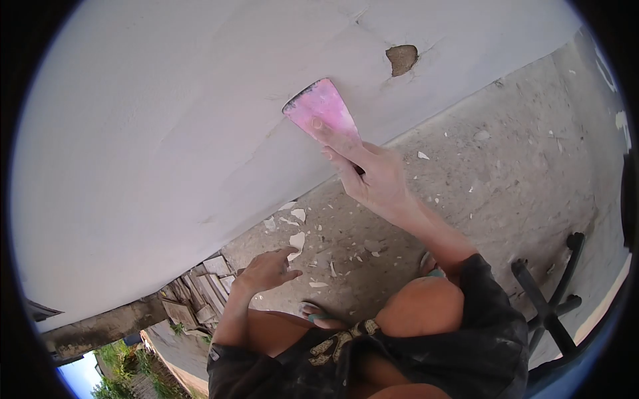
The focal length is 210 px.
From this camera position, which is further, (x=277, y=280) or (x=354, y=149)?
(x=277, y=280)

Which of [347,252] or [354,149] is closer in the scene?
[354,149]

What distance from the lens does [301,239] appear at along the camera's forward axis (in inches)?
24.76

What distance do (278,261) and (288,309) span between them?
1.459 feet

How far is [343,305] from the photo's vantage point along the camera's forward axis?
0.615 meters

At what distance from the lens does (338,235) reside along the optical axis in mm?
586

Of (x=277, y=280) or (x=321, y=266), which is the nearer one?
(x=277, y=280)

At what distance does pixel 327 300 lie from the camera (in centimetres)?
63.4

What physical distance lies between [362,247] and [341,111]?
1.503 ft

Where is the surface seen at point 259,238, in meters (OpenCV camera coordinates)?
(-0.227, 0.130, 0.677)

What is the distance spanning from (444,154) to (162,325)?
2570mm

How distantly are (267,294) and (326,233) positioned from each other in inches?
15.18

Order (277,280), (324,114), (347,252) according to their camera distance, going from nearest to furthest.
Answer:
(324,114) → (277,280) → (347,252)

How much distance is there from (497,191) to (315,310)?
26.79 inches

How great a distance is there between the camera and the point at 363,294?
0.589m

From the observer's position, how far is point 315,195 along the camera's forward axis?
598mm

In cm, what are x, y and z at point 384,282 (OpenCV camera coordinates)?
(17.7, 24.5, 56.2)

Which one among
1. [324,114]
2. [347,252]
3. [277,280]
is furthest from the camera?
[347,252]

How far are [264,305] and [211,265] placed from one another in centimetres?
32.5

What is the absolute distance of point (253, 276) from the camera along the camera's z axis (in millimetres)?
327

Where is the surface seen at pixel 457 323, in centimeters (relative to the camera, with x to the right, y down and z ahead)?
(15.2, 14.2, 16.7)

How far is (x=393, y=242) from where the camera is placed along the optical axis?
53.2cm

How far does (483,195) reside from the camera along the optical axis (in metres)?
0.426
